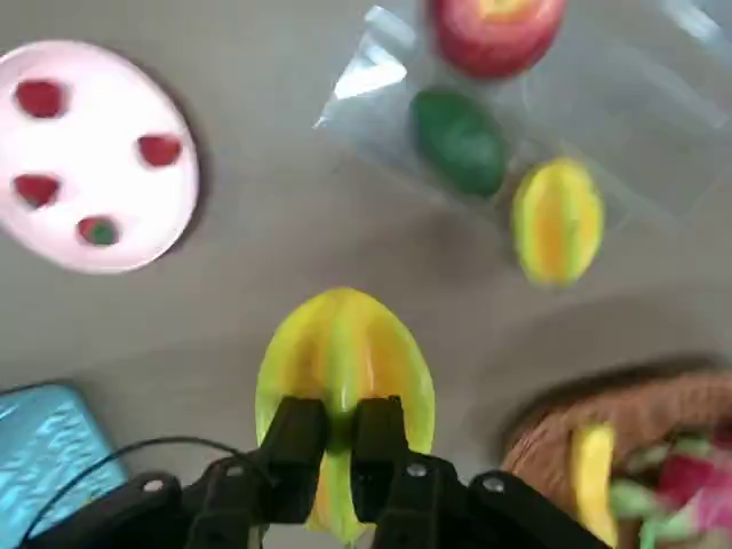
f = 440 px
If air were blown at the red apple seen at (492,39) from the photo's middle outward, which way would the red apple be pushed, right or left? -> right
Which is safer from a crop that removes the top part of the photo, the red apple or the green avocado? -> the green avocado
If a level laser beam moves downward across the image from its top, which of the green avocado or the red apple does it cross first? -> the red apple
